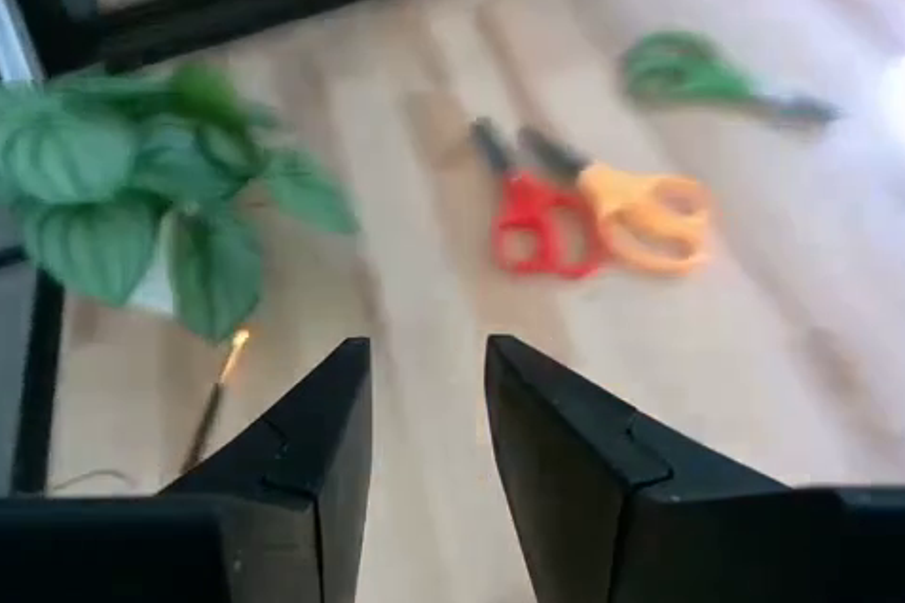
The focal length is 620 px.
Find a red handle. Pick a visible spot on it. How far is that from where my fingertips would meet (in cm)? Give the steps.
Where the fingertips would meet: pixel (440, 372), depth ≈ 10.9 cm
Red handle: pixel (534, 200), depth ≈ 34.4 cm
Forward = object depth - fingertip depth = 34.4 - 10.9 = 23.5 cm
Right of the fingertips ≈ 7.5 cm
Down from the fingertips ≈ -5.6 cm
Total distance = sqrt(forward^2 + right^2 + down^2) = sqrt(23.5^2 + 7.5^2 + (-5.6)^2) = 25.3 cm
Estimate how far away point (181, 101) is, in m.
0.30
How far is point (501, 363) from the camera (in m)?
0.10
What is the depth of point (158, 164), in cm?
27.3
